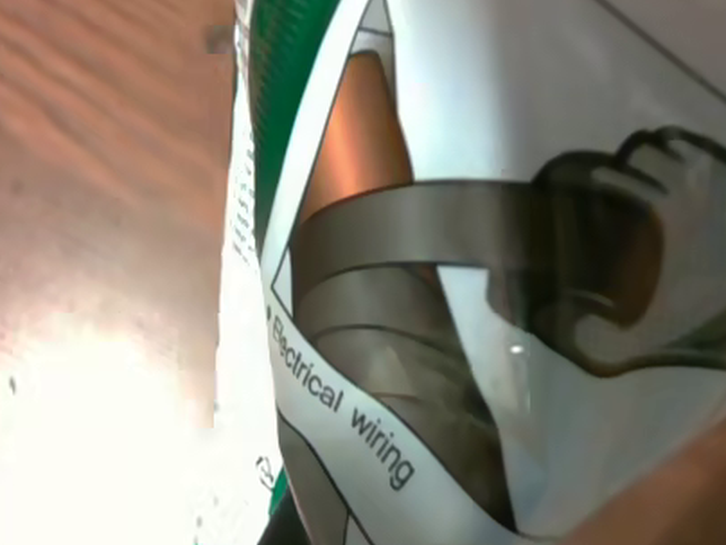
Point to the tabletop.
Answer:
(54, 443)

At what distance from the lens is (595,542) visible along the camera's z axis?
290 mm

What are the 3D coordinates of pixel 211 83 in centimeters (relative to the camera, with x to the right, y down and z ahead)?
(-6.8, -8.5, 26.2)

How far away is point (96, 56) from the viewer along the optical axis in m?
0.258

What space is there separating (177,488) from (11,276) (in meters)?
0.126

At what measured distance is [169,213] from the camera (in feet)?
0.871

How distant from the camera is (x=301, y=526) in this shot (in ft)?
0.220

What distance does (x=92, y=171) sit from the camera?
26.2 cm

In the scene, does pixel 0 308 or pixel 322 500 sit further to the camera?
pixel 0 308

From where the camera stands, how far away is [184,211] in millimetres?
266

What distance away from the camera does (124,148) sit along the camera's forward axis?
0.859 ft

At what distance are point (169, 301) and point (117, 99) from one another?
3.67 inches

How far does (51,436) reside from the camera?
270mm

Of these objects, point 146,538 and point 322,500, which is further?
point 146,538

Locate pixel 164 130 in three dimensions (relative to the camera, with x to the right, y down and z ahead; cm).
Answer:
(-9.0, -6.4, 26.2)

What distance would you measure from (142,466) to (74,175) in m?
0.140

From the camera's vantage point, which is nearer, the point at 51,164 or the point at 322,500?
the point at 322,500

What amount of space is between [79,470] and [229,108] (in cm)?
18.4
